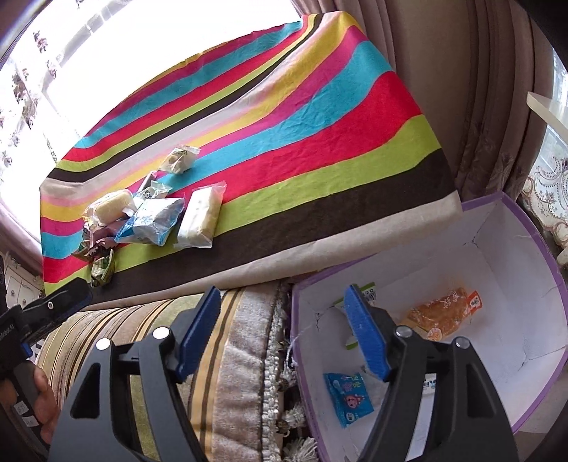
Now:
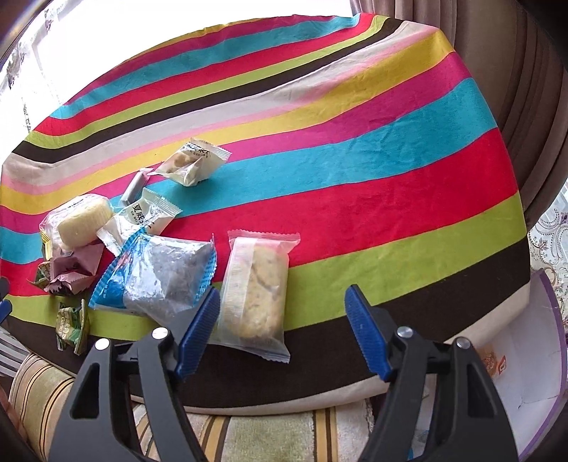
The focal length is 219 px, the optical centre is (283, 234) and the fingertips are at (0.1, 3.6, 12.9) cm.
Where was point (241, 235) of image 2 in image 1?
[198, 189]
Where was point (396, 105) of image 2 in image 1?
[313, 85]
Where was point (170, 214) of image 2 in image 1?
[165, 191]
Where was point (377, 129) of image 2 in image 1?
[300, 109]
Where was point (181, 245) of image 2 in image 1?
[166, 200]
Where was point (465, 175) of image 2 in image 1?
[367, 119]
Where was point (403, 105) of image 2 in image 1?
[317, 84]
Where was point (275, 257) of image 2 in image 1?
[210, 194]
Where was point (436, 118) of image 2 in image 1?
[341, 84]
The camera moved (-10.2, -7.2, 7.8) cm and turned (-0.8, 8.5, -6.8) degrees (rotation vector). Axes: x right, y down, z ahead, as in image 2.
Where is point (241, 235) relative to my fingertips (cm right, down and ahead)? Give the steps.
In image 1: (198, 189)
Lens distortion: too large to triangulate
Depth ~ 15.1 cm
Right of the camera = (x - centre x) * depth / focal length = (241 - 283) * 15.1 / 219 = -2.9 cm
Down from the camera = (y - centre y) * depth / focal length = (235 - 234) * 15.1 / 219 = 0.1 cm
Offset = (right, down, depth) - fingertips = (-2.9, 0.1, 15.1) - (0.1, 3.6, 12.9) = (-3.0, -3.5, 2.2) cm
Is that point where the fingertips would close? no
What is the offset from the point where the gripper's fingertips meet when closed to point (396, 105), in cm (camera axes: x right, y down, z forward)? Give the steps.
In image 1: (313, 85)
Lens distortion: too large to triangulate
Depth ~ 19.9 cm
Right of the camera ~ 13.3 cm
Down from the camera ~ -15.1 cm
Offset = (right, down, depth) - fingertips = (13.3, -15.1, 19.9) - (0.1, 3.6, 12.9) = (13.2, -18.7, 7.0) cm
Is that point where the fingertips would close? no
